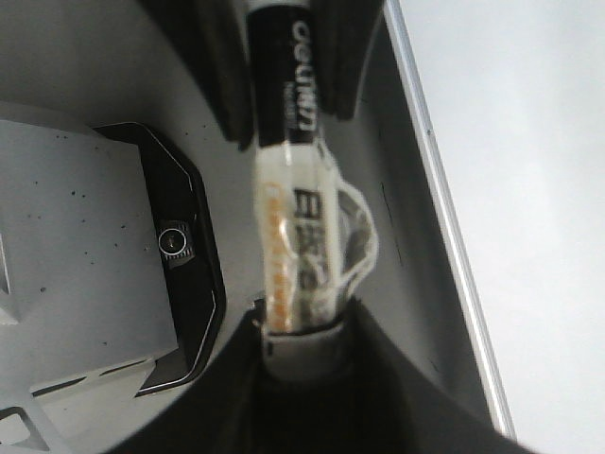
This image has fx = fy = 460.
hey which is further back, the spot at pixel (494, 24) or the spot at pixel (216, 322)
The spot at pixel (216, 322)
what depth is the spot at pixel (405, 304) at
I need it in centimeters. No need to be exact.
106 centimetres
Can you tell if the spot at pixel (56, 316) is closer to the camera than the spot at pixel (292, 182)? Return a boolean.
False
